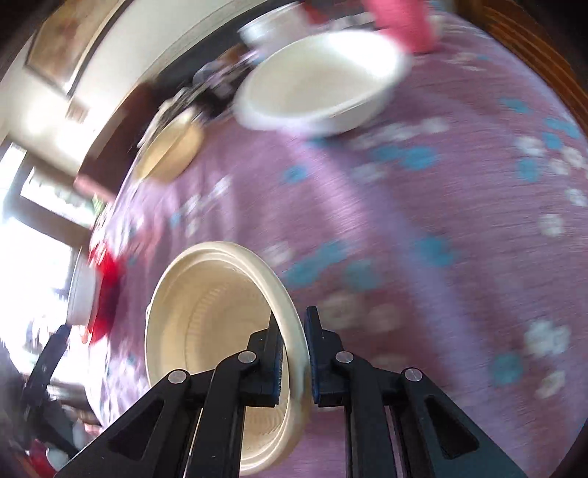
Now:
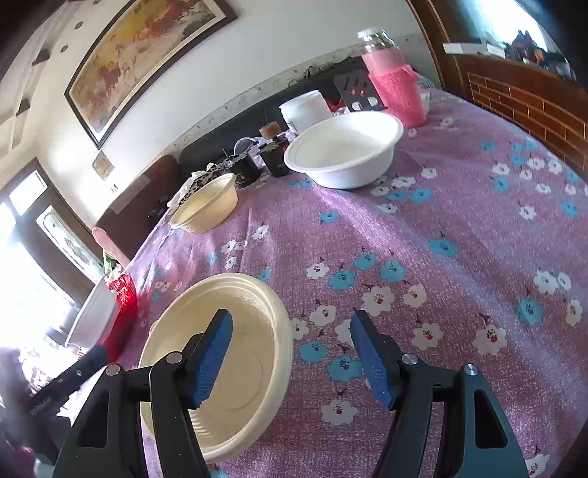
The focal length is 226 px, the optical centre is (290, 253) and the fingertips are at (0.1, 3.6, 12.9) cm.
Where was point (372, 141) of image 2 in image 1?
[358, 69]
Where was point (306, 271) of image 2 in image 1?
[266, 250]
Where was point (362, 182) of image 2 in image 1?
[341, 129]
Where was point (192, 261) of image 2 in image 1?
[159, 218]
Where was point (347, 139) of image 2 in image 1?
[323, 67]
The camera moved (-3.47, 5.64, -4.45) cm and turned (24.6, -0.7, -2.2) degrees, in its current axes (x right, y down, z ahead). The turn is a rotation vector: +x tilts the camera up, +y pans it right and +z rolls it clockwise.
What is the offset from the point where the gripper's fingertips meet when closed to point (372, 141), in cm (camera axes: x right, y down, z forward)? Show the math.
Match in image 1: (358, 69)
Lens distortion: too large to triangulate
Depth ~ 26.8 cm
Right of the camera ~ 11.3 cm
Down from the camera ~ -15.4 cm
From the fingertips = (right, down, depth) - fingertips = (11.3, -15.4, 26.8) - (0.1, 3.6, 12.9) = (11.2, -19.0, 13.9) cm
Between the fingers? no
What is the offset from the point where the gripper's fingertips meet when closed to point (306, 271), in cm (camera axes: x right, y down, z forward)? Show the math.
Match in image 1: (266, 250)
Lens distortion: small
Corrected for the turn = (266, 250) rotated by (-24.6, 0.7, 2.2) degrees = (265, 352)
Parallax in y = 352 - 271 = 81 px
Pixels from centre = 352 - 253 = 99 px
Depth = (focal length * move down - pixels from centre * move ahead) / parallax = (226 * 5.64 - 99 * (-4.45)) / 81 = (1274.64 - (-440.55)) / 81 = 1715.19 / 81 = 21.2 cm
Right of the camera = (x - centre x) * depth / focal length = (306 - 290) * 21.2 / 226 = 1.5 cm
Down from the camera = (y - centre y) * depth / focal length = (271 - 253) * 21.2 / 226 = 1.7 cm
From the fingertips = (right, down, depth) - fingertips = (1.5, 1.7, 21.2) - (0.1, 3.6, 12.9) = (1.4, -1.9, 8.3) cm
Between the fingers? no
